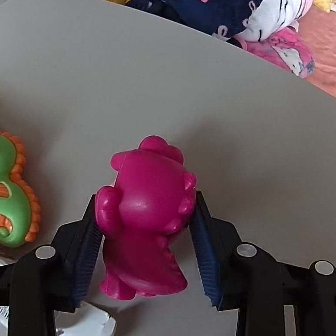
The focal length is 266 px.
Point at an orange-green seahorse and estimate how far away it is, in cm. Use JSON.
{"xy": [3, 190], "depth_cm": 12.2}
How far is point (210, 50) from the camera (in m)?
0.200
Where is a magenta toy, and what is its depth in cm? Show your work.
Location: (146, 212)
Endpoints: (95, 218), (190, 218)
Size in the image = 190 - 95 = 95 px
Actual size: about 3.5 cm
Distance from the camera = focal length * actual size / size in the image = 266 * 3.5 / 95 = 9.8 cm
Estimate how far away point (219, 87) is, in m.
0.178
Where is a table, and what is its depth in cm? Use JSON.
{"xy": [190, 104], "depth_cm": 17.1}
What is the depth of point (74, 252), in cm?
7.5
